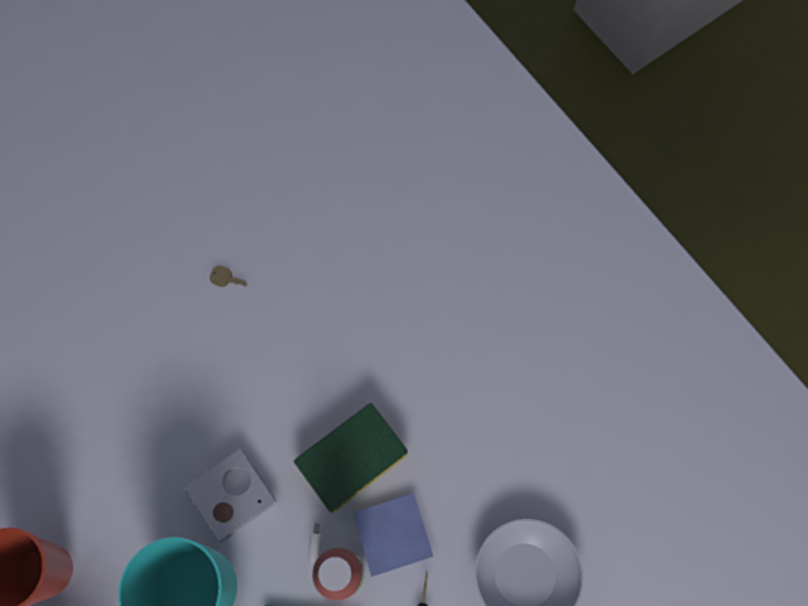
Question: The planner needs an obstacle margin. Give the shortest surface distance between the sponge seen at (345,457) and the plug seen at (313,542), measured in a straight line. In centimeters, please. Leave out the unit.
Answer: 1.7

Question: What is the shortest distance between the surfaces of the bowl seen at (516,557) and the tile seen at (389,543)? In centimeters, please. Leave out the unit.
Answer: 4.7

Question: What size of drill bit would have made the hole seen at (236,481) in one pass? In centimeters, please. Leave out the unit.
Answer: 3.2

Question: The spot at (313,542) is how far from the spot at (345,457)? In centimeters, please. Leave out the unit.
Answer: 9.8

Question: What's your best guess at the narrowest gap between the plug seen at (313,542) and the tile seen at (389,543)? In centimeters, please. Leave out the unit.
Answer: 3.9

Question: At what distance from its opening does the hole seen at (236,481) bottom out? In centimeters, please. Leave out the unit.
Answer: 1.1

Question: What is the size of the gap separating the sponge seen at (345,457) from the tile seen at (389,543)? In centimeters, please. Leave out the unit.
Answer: 1.3

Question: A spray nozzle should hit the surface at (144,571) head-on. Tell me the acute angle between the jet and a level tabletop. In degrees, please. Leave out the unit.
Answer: 3

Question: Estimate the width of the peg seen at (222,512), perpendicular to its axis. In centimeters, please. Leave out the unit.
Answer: 2.1

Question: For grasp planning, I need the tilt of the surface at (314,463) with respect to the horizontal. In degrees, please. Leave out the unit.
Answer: 0

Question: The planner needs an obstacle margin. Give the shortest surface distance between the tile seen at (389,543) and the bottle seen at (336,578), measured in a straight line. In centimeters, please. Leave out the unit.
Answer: 0.5

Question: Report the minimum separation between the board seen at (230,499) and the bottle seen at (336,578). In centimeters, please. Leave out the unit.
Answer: 8.2

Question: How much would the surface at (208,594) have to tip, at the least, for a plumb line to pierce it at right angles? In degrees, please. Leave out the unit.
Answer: 0

